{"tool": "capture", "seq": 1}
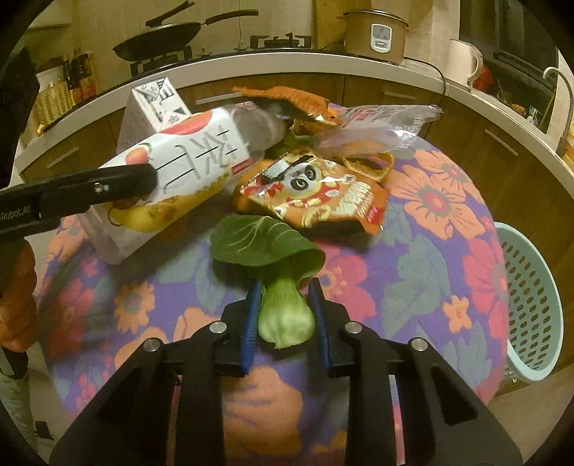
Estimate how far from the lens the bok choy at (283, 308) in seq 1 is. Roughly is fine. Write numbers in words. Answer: Ten centimetres
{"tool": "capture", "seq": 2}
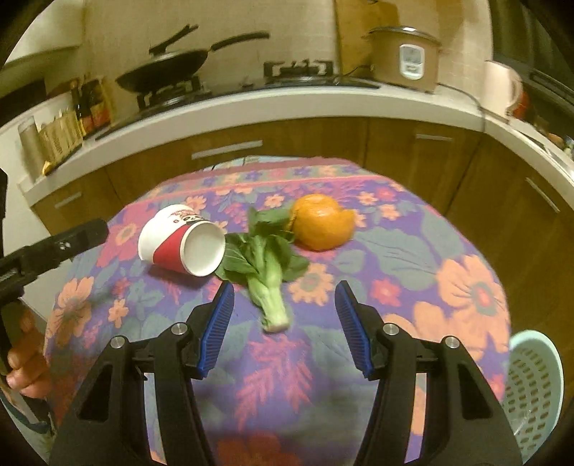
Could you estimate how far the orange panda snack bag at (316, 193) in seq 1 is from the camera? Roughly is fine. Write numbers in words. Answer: Sixteen centimetres
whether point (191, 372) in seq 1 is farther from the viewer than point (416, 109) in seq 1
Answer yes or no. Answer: No
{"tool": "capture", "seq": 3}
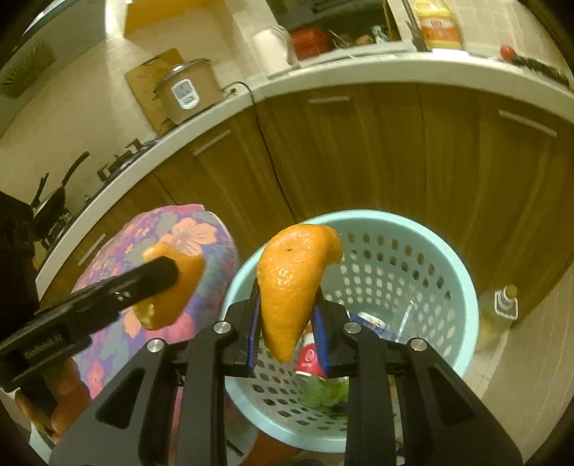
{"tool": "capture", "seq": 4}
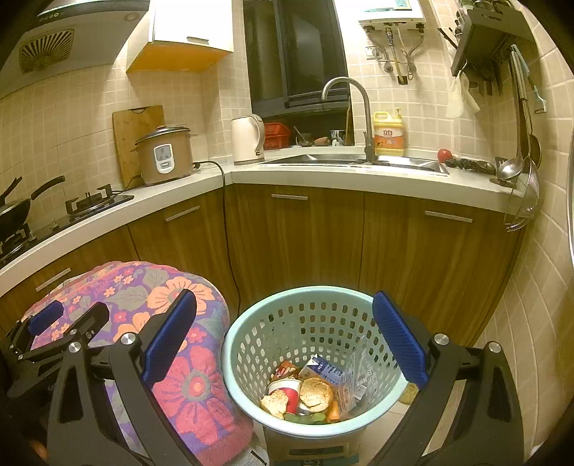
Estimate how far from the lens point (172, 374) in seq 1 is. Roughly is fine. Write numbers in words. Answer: Six centimetres
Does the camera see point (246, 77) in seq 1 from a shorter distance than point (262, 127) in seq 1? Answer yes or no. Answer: No
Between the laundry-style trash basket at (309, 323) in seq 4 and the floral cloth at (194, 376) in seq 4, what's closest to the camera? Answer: The floral cloth
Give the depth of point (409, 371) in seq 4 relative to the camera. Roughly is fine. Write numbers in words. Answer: Six centimetres
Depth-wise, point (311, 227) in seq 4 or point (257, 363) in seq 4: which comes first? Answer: Point (257, 363) in seq 4
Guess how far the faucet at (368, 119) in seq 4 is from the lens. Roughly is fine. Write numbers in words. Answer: Eighty-three centimetres
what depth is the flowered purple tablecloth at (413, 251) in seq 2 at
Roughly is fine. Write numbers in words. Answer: Twenty centimetres
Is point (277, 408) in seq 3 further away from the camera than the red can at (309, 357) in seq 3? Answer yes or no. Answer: No
